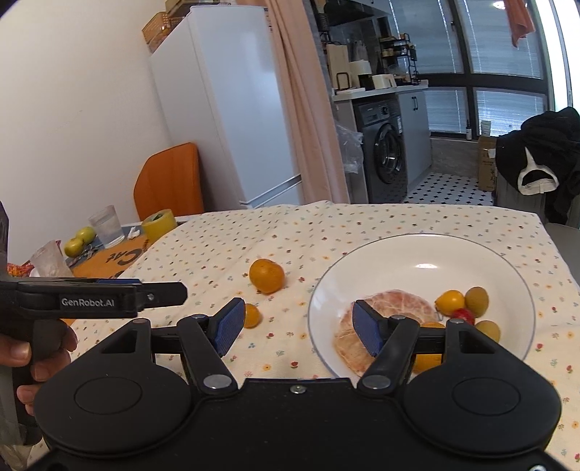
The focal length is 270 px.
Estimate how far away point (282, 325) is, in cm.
27.7
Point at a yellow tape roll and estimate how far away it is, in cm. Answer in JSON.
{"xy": [158, 225], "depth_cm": 54.4}
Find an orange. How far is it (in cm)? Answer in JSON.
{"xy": [266, 275], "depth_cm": 31.1}
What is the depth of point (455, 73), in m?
1.880
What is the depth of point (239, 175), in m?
1.031
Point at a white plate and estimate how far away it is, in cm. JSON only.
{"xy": [428, 254], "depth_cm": 27.7}
